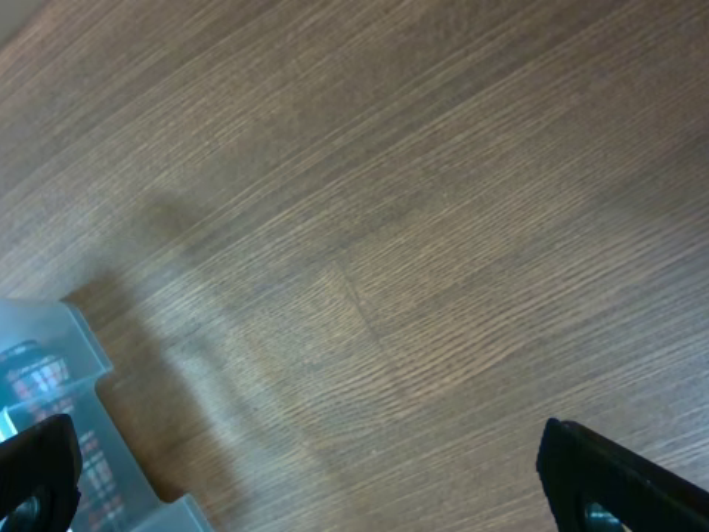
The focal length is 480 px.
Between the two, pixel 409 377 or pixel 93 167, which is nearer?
pixel 409 377

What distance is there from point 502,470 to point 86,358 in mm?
281

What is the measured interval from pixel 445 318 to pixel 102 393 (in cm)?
24.5

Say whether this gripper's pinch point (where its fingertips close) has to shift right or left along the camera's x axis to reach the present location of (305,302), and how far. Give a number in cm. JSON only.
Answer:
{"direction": "left", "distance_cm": 2.5}

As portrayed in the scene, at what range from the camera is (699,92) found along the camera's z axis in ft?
0.870

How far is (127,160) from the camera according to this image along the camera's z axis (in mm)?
328

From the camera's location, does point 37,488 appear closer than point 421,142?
Yes

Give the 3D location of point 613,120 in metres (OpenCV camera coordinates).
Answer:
(0.142, -0.080, 0.273)

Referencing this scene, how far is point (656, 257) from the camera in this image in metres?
0.269

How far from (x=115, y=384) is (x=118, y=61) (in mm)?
232

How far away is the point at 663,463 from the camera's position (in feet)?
0.877

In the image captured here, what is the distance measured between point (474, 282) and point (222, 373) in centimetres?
17.2

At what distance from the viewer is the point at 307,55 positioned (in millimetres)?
305

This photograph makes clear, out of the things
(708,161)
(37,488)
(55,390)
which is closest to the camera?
(37,488)

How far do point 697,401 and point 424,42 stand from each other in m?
0.250

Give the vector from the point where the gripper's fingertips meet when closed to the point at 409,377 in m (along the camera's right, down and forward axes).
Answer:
(0.040, 0.033, 0.197)

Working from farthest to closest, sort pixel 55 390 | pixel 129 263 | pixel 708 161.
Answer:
pixel 129 263
pixel 55 390
pixel 708 161

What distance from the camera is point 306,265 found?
0.304 meters

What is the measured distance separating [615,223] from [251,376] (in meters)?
0.234

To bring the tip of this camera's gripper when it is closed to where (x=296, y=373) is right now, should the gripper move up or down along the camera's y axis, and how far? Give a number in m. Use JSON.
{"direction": "down", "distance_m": 0.034}

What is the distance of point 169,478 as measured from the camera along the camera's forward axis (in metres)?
0.321

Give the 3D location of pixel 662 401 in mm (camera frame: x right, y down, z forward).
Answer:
(165, 73, 268)

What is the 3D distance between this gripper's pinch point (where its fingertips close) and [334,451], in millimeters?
221

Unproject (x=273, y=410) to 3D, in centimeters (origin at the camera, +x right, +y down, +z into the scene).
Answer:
(-5.3, 9.3, 30.8)

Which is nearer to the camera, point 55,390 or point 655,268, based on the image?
point 655,268

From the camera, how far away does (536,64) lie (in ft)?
0.918

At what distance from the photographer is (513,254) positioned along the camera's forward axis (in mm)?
282
